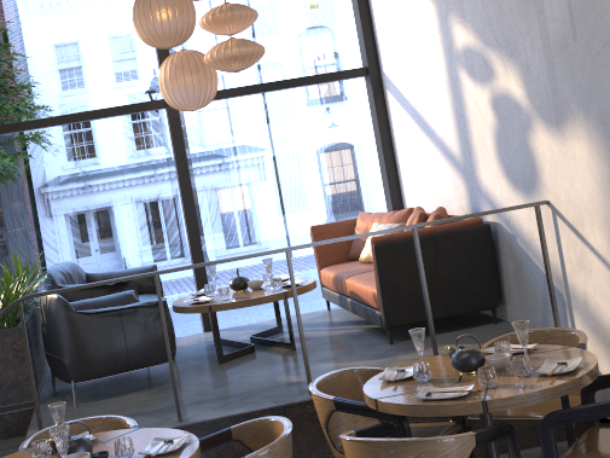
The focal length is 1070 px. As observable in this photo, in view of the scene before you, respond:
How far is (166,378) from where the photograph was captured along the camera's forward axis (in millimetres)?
7430

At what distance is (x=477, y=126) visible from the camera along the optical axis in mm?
7350

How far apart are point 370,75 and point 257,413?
13.7 feet

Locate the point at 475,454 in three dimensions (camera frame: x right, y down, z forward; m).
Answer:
(0.98, 1.30, 6.35)

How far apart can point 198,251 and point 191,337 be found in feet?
2.39

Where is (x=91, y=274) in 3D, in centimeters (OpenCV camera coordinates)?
(-179, 38, 896)

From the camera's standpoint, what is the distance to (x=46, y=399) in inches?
291

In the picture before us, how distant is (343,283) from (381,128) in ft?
5.79

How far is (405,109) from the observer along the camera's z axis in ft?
29.3

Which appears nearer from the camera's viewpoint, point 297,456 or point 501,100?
point 297,456

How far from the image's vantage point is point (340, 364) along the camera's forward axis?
6.96 meters

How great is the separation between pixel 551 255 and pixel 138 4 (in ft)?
11.1

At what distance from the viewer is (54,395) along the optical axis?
24.5 feet

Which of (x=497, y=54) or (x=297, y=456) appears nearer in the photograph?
(x=297, y=456)

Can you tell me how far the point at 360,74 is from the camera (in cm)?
946

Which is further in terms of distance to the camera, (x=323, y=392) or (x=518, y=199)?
(x=518, y=199)

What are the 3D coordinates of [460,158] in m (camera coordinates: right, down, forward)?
(1.13, -0.51, 7.81)

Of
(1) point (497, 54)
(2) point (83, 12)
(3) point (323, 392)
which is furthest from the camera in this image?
(2) point (83, 12)

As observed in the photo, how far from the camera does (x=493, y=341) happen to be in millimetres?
5949

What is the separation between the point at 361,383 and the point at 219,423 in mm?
877

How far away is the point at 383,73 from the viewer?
9360mm

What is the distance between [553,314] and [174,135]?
3915mm

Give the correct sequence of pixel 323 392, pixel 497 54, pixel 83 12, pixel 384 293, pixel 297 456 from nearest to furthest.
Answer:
pixel 323 392
pixel 297 456
pixel 497 54
pixel 384 293
pixel 83 12
